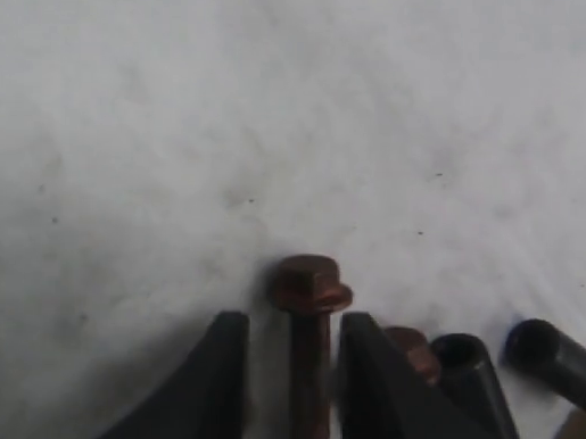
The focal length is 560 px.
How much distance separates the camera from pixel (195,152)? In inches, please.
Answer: 4.8 inches or so.
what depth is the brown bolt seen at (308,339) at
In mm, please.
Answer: Estimated at 125 millimetres.
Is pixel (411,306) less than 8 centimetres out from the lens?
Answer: no
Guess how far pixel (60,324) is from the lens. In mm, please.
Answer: Maybe 113 millimetres.
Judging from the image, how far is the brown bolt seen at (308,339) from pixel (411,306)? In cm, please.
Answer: About 4.2 centimetres apart.
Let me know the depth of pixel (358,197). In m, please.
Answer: I'd estimate 0.143 metres.
